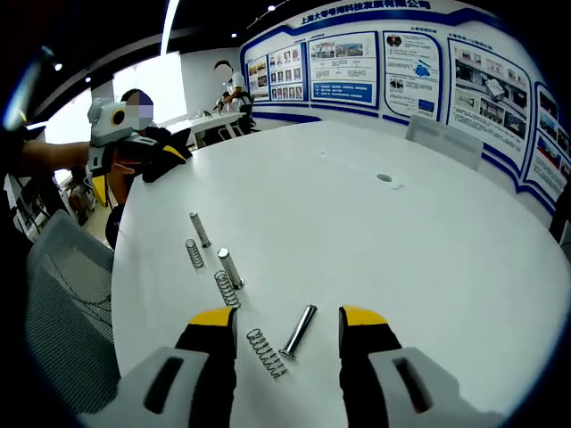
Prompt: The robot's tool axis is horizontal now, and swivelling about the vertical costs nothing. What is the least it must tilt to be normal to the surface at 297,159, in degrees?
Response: 90 degrees

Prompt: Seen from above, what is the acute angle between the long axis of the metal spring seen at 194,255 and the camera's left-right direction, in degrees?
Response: 51 degrees

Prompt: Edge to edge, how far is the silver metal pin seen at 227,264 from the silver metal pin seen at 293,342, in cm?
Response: 8 cm

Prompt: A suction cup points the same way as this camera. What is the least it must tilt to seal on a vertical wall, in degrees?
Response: 36 degrees

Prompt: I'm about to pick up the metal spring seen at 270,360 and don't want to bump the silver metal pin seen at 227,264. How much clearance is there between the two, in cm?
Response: 5 cm

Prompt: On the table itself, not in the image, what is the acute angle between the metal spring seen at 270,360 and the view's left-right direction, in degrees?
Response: 55 degrees

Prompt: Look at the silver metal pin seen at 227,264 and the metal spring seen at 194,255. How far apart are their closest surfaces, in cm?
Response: 6 cm

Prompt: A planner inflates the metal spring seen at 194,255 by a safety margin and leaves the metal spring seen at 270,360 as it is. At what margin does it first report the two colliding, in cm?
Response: 11 cm

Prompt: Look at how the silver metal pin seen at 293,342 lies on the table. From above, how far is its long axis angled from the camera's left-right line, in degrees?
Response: 66 degrees

